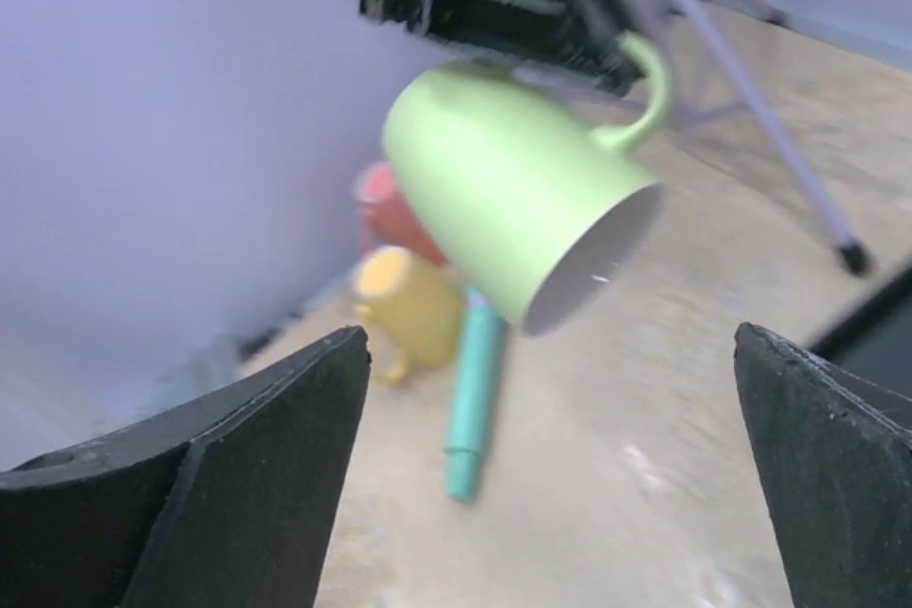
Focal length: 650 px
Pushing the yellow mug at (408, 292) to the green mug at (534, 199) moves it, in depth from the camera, closer
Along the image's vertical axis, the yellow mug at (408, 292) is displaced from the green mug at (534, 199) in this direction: down.
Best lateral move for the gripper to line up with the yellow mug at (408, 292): left.
